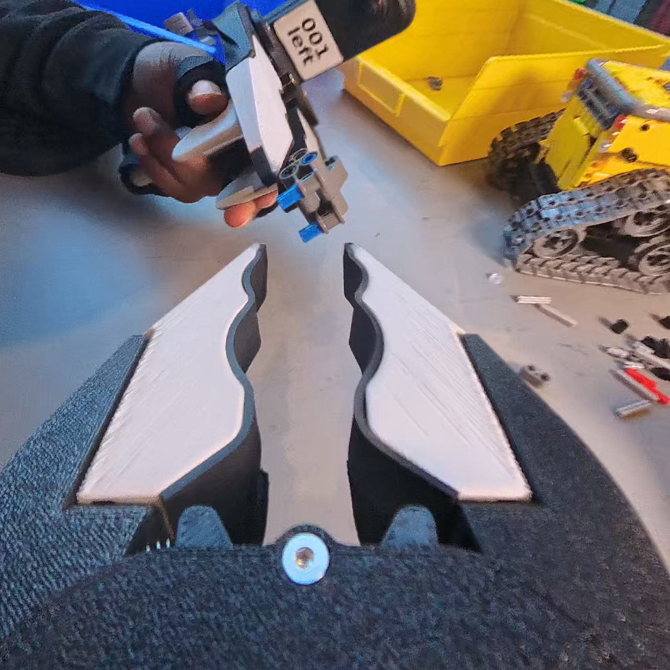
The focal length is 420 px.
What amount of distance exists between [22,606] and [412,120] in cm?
41.7

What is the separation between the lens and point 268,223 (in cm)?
30.3

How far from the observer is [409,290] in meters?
0.110

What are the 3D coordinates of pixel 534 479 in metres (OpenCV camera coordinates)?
(0.031, 0.022, 0.070)

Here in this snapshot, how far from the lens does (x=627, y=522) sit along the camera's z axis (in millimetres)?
66

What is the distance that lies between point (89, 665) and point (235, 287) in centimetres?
7.8

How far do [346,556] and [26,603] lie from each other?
3.9 centimetres

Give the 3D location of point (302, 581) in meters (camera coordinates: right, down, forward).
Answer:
(-0.004, 0.030, 0.055)

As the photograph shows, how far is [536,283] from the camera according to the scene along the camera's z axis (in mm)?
312

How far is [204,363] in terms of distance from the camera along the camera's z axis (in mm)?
86

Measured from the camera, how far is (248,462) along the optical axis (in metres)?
0.074

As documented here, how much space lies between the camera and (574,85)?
30.8 cm

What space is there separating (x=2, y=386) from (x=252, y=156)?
16.8cm

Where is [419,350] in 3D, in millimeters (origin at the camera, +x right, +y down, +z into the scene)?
(18, 3, 92)

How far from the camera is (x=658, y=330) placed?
0.994 feet

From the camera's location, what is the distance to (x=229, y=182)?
23.0 cm
